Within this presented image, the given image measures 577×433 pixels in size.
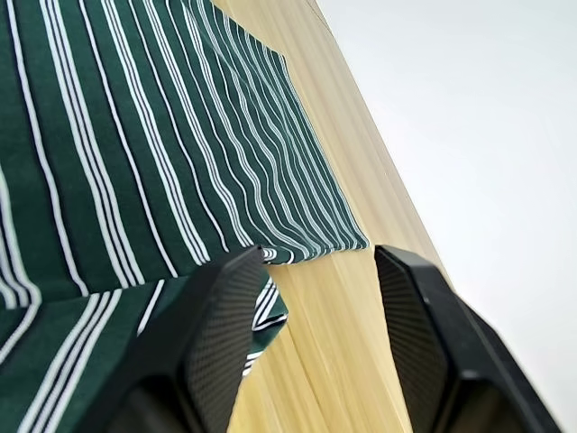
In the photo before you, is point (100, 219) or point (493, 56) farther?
point (493, 56)

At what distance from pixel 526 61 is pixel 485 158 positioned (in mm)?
191

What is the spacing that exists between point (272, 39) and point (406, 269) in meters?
0.493

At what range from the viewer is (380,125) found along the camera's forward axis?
26.91 inches

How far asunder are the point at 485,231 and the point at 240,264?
655mm

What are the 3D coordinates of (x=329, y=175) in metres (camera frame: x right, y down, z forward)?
(0.051, -0.076, 0.380)

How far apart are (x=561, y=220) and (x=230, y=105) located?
624mm

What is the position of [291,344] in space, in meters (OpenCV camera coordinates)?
(-0.001, 0.086, 0.208)

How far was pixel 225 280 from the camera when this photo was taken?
0.238ft

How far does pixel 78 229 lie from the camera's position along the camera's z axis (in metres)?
0.131

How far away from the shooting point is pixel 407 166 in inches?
25.87

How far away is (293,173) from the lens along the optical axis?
32.2cm

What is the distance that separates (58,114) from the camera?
0.142 metres

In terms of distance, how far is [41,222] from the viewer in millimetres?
122

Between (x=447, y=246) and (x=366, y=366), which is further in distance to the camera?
(x=447, y=246)

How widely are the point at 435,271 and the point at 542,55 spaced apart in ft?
2.312

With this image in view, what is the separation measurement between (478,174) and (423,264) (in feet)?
2.075

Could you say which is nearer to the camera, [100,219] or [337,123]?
[100,219]

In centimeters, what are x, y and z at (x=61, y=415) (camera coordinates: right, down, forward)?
(-8.7, 7.0, 10.1)

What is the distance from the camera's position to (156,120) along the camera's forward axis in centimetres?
19.2

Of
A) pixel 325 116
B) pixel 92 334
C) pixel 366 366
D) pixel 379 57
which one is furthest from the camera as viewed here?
pixel 379 57

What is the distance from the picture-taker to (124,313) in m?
0.130

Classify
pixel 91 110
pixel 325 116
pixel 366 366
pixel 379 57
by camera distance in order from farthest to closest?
pixel 379 57, pixel 325 116, pixel 366 366, pixel 91 110
